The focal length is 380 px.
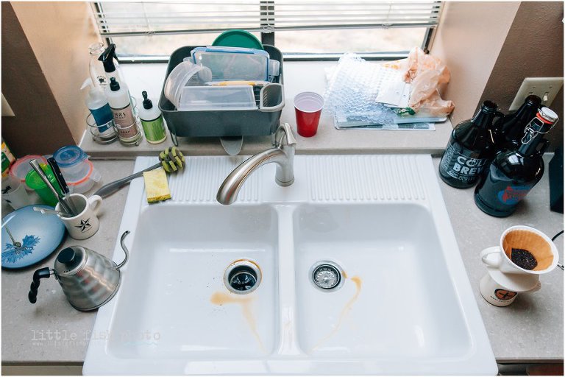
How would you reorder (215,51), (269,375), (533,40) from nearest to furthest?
(269,375), (533,40), (215,51)

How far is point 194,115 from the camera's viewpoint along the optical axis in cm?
102

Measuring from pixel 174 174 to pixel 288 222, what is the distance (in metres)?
0.35

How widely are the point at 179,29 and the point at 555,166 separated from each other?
1.25 m

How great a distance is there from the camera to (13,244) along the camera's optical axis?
2.95ft

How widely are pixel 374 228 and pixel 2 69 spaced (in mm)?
1031

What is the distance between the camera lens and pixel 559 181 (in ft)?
3.28

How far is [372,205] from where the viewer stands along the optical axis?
1.05 meters

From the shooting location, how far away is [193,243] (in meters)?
1.10

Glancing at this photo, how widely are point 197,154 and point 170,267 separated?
0.33 metres

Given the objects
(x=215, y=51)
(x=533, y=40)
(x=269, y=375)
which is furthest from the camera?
(x=215, y=51)

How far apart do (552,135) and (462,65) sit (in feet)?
1.07

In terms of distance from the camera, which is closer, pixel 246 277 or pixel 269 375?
pixel 269 375

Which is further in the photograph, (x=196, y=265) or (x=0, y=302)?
(x=196, y=265)

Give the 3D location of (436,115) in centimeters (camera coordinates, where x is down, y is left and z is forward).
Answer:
(-22, -47, 118)

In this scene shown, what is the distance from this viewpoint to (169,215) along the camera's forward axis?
3.44 feet

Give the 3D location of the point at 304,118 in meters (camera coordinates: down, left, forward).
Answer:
(-0.20, -0.06, 1.10)

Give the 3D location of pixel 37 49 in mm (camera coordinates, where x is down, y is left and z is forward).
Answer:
(-329, 582, 912)

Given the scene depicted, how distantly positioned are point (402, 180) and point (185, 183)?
61 cm

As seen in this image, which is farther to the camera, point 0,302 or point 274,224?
point 274,224

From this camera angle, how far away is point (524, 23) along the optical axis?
2.84 ft

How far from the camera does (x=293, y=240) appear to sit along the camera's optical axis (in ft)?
3.30

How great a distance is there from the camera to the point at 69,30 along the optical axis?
107 centimetres
